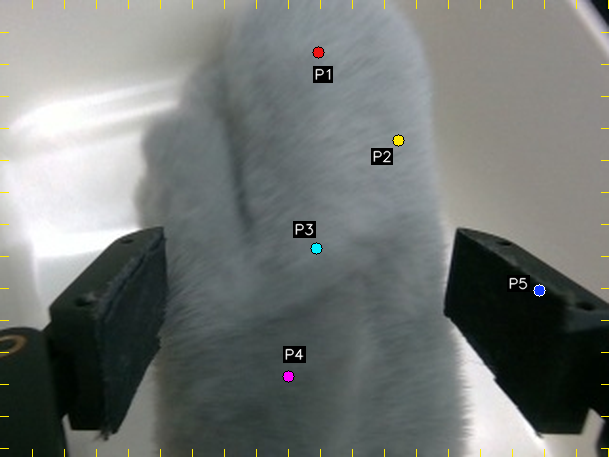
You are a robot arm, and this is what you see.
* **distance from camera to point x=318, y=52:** 6.0 inches
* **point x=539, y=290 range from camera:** 3.3 inches
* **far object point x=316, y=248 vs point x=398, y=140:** point x=398, y=140
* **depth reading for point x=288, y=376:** 5.0 inches
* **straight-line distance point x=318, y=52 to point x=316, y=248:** 2.9 inches
